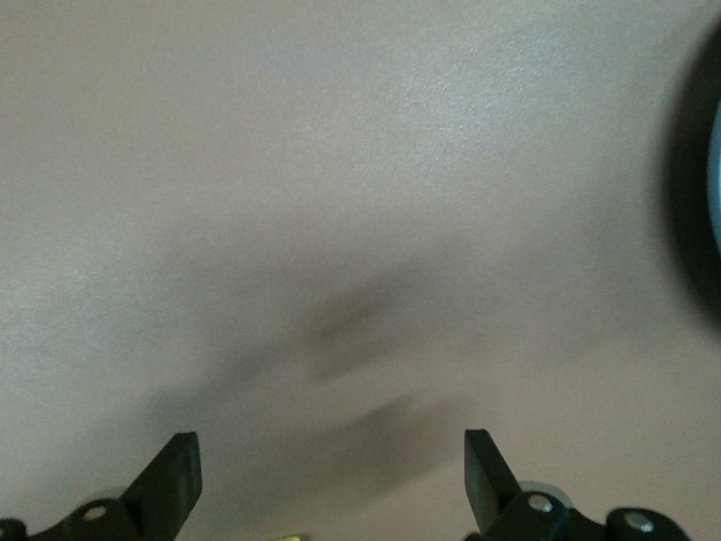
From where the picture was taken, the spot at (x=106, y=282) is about 7.6 in away.
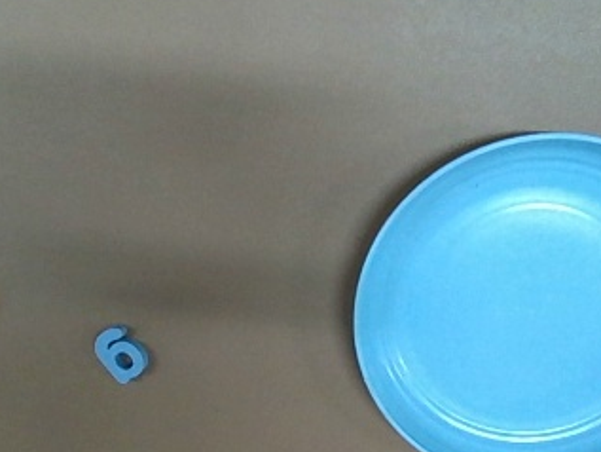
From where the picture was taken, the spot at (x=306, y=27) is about 15.3 in away.
